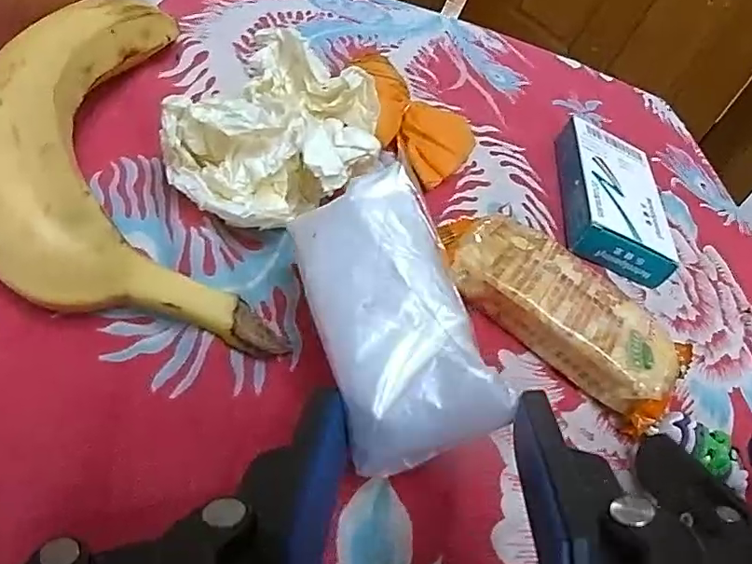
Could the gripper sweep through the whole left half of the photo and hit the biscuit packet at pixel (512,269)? no
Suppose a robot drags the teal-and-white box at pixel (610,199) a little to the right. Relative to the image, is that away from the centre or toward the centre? away from the centre
